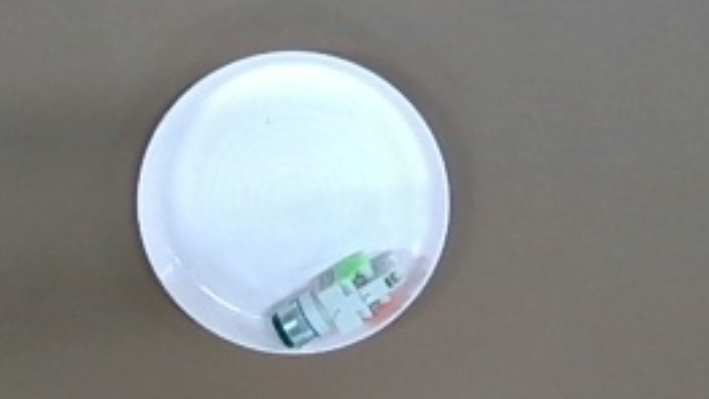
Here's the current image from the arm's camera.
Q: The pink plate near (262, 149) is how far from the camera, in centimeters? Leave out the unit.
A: 62.6
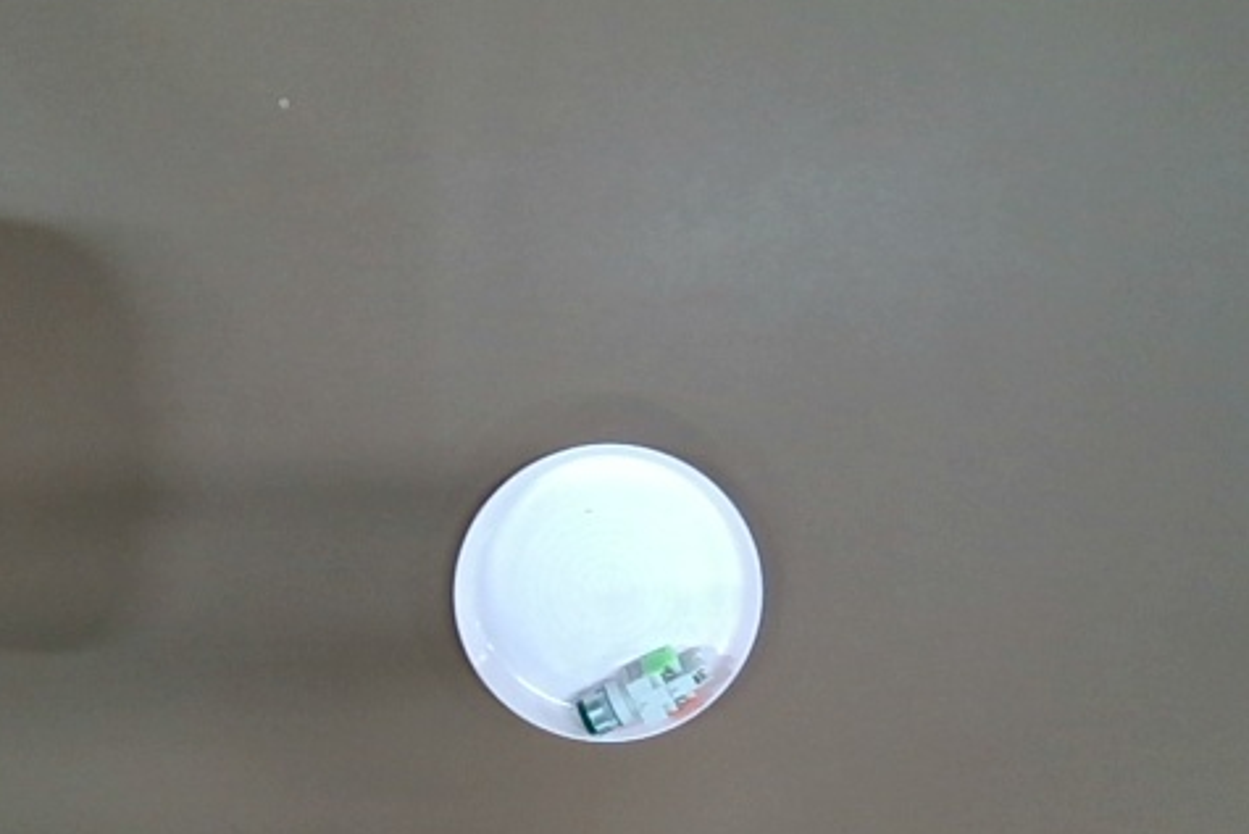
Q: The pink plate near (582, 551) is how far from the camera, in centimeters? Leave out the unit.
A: 62.1
